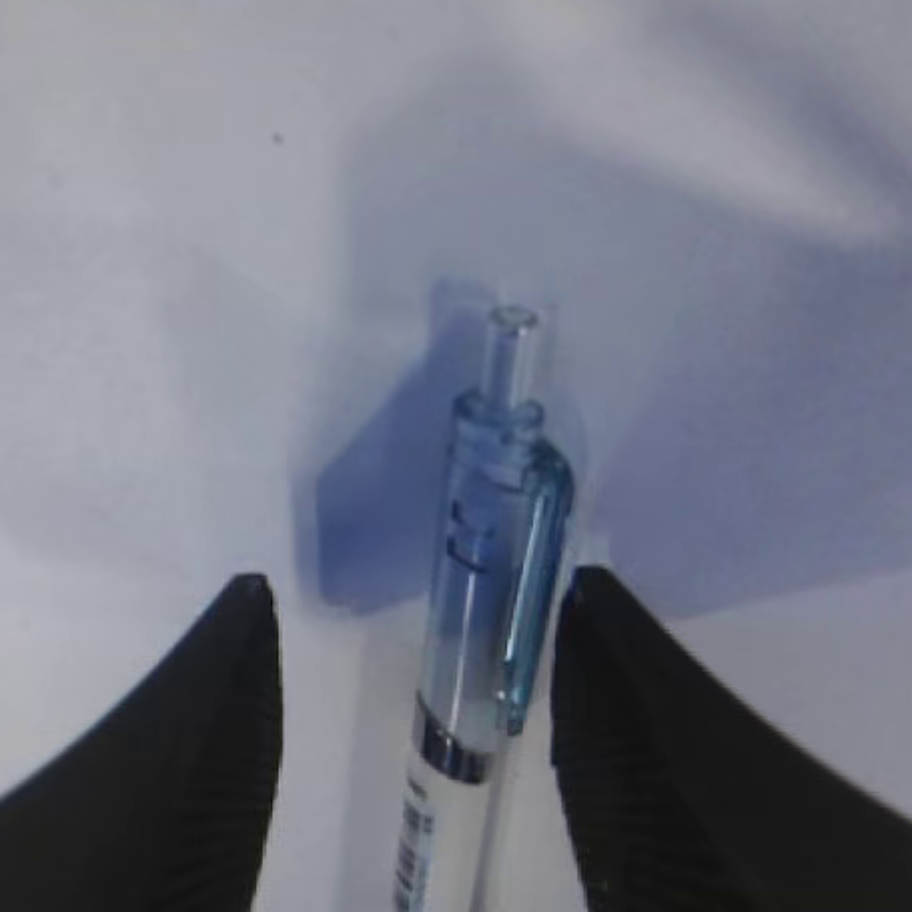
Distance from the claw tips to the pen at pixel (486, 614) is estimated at 1.0 centimetres.
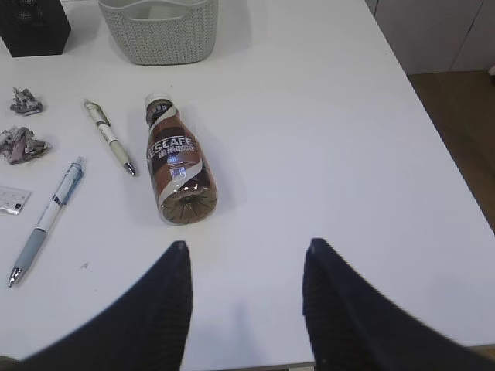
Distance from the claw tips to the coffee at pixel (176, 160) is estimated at 24.8 centimetres.
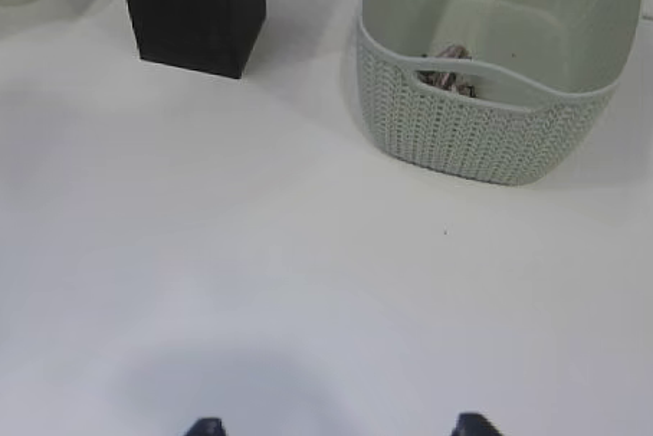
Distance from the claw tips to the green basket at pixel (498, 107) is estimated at 29.0 centimetres.
